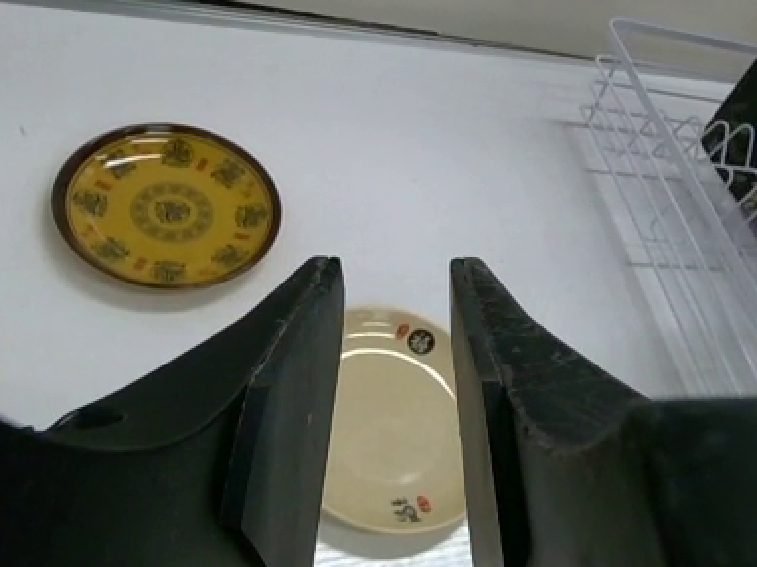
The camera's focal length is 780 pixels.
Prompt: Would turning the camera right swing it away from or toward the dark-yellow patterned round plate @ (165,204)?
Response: Away from.

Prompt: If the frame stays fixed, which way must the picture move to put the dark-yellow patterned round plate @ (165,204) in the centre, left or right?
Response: Right.

